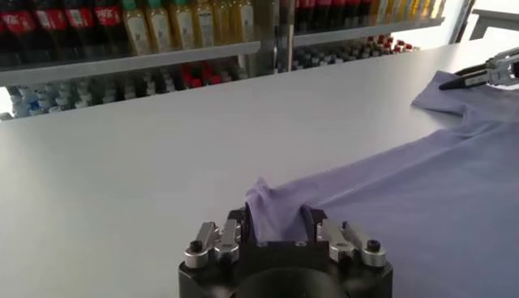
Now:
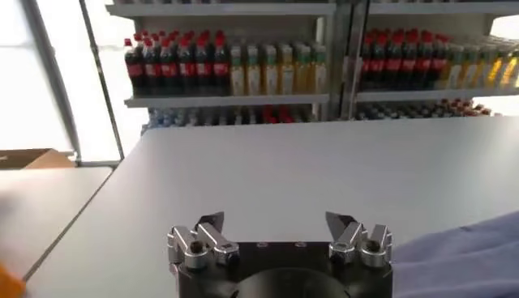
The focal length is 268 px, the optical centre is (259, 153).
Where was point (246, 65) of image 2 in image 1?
[145, 10]
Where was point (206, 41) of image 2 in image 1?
out of view
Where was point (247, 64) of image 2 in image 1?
[147, 7]
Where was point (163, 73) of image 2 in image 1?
[9, 28]
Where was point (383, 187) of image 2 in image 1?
[413, 159]
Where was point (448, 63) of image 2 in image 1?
out of view
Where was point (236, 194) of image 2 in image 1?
[191, 236]
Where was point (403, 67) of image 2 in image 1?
[335, 2]
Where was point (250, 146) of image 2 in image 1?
[186, 127]
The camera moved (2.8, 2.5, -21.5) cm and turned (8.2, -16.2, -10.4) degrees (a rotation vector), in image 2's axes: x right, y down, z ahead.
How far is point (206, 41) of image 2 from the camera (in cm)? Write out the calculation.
Same point in image 1: out of view, so can't triangulate
Depth by eye ≈ 112.2 cm
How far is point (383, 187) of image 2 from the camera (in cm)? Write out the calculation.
Same point in image 1: (413, 159)
Lens distortion: small
With the camera's turn undone = (413, 159) rotated by (-8.2, 16.2, 10.4) degrees = (534, 248)
Disparity in x = 534 - 383 = 151 px
Pixels from centre = 534 - 259 = 275 px
Depth = (focal length * move right - pixels from centre * move ahead) / disparity = (268 * 2.8 - 275 * (-21.5)) / 151 = (750.4 - (-5912.5)) / 151 = 6662.9 / 151 = 44.1 cm
